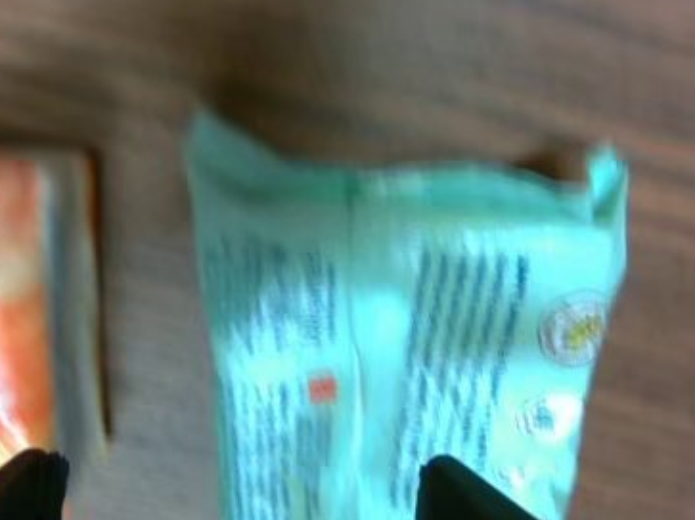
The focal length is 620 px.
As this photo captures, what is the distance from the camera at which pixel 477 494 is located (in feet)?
0.265

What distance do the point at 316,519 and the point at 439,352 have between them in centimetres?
4.3

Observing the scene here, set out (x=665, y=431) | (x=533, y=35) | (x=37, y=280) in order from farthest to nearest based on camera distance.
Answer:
(x=665, y=431), (x=533, y=35), (x=37, y=280)

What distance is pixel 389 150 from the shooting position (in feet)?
0.424

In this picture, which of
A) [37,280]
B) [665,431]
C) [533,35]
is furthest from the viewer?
[665,431]

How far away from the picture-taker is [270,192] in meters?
0.111

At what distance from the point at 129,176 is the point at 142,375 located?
0.047 m

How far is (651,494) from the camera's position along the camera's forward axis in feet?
0.531

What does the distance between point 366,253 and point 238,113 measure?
41 mm

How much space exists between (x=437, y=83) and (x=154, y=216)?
0.064m

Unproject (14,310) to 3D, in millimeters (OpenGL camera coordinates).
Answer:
(-60, -9, -104)

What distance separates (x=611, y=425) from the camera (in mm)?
155

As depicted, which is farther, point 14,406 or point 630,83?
point 630,83

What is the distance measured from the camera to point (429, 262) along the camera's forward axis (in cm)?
10.8

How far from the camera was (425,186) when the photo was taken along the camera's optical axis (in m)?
0.114

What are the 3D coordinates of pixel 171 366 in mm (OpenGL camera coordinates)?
(-41, -25, -140)

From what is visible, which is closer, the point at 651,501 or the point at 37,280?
the point at 37,280

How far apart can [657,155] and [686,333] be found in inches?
1.61

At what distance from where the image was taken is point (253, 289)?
11.0cm

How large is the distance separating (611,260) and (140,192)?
0.090 m

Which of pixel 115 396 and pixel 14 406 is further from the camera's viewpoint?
pixel 115 396

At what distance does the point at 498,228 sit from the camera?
107 millimetres

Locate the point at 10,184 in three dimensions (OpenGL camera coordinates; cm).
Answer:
(-5.8, 1.3, -10.0)
